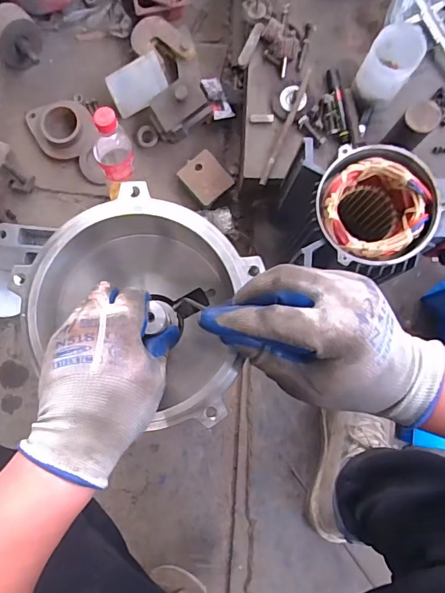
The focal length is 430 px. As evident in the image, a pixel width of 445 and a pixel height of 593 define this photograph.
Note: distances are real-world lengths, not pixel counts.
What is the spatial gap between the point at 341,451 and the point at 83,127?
2.445 feet

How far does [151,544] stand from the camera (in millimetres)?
728

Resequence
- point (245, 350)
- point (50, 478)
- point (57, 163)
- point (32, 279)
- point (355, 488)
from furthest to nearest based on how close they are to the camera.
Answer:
point (57, 163)
point (355, 488)
point (32, 279)
point (245, 350)
point (50, 478)

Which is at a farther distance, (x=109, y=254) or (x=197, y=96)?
(x=197, y=96)

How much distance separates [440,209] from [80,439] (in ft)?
1.870

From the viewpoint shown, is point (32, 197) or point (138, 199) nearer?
point (138, 199)

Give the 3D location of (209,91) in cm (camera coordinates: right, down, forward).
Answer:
(-3.4, -38.5, 88.6)

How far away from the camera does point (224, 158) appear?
0.888 metres

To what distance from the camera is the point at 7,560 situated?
236mm

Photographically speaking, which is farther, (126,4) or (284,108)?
(126,4)

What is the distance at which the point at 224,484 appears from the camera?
2.526ft

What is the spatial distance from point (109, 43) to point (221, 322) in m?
0.837

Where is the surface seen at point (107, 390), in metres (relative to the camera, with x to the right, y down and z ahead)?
(-0.081, 0.066, 0.283)

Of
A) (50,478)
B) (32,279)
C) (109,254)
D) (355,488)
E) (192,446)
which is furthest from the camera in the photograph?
(192,446)

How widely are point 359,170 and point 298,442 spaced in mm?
463

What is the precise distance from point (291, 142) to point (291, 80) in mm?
108

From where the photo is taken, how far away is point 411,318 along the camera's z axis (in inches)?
32.33

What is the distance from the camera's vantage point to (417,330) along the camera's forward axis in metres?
0.817

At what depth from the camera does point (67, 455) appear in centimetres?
26.5

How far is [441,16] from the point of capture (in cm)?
84.7

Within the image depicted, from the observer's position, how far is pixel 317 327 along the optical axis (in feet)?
0.910

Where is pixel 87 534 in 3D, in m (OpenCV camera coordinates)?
(-0.155, 0.274, 0.445)

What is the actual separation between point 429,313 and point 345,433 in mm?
272
